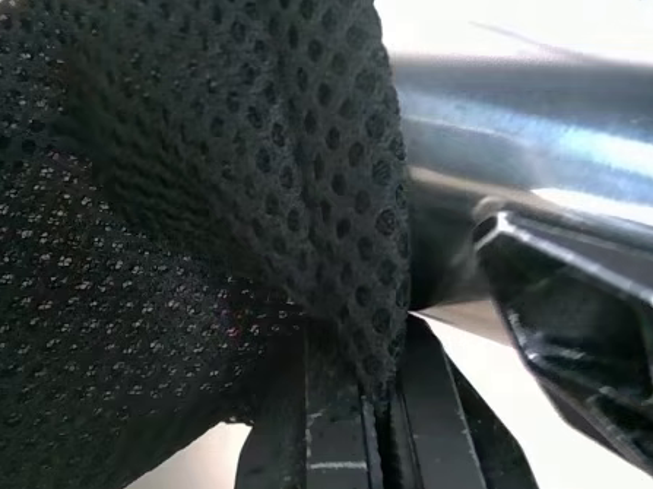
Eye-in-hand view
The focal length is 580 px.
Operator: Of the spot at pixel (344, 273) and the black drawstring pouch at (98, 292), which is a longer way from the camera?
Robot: I think the black drawstring pouch at (98, 292).
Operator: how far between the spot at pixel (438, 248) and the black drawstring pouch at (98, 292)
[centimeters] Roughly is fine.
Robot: Best guess: 6cm.
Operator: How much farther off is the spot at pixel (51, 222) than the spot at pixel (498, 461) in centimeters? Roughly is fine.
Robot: 4cm more distance.
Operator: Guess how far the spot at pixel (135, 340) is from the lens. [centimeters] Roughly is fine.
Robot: It's roughly 10cm from the lens.
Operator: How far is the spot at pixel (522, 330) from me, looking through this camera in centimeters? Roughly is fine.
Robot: 7cm, roughly.
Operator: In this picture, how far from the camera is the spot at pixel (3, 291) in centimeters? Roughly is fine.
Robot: Looks like 10cm.
